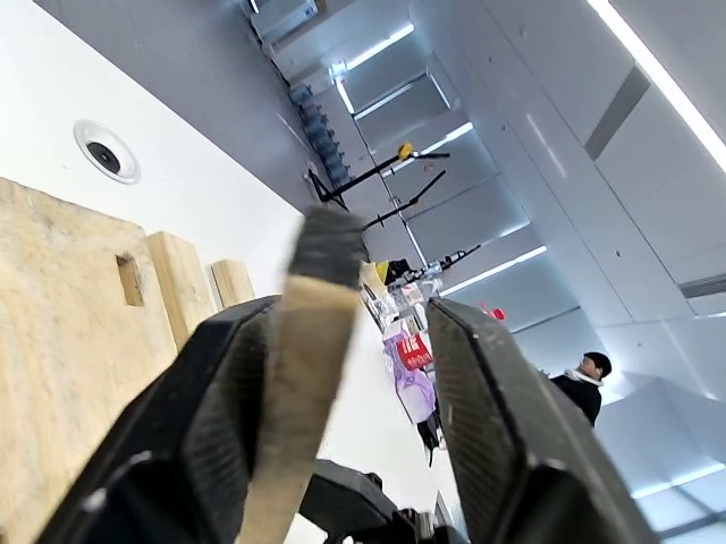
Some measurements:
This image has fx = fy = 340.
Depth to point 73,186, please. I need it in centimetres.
Roughly 24.5 cm.

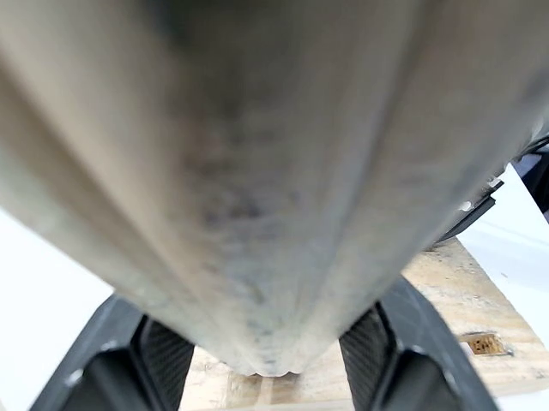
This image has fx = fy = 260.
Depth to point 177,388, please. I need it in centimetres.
Roughly 7.1 cm.

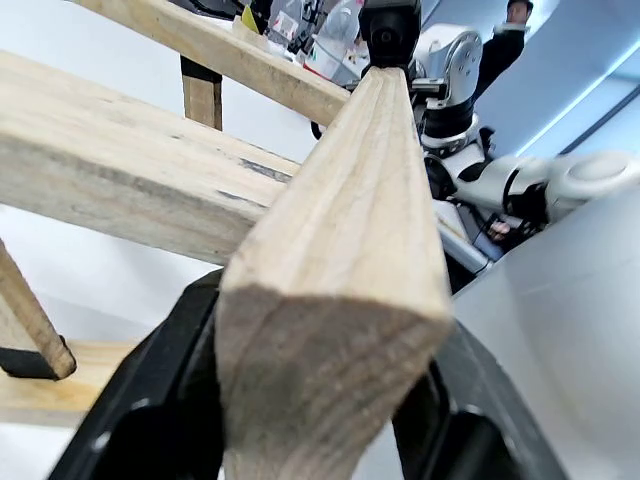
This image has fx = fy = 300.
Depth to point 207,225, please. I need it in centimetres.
Roughly 7.1 cm.

